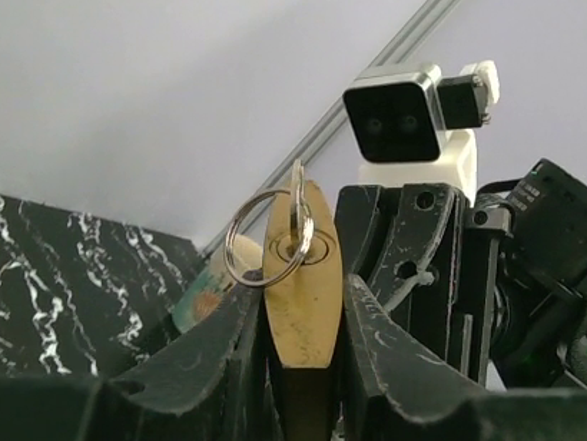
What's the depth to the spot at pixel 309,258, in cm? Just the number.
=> 12.7
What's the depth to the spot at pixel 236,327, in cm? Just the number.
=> 10.2
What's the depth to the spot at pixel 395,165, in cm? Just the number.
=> 26.6
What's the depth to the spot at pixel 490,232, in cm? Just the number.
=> 23.0
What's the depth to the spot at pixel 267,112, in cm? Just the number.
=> 88.4
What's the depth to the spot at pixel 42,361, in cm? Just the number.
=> 54.0
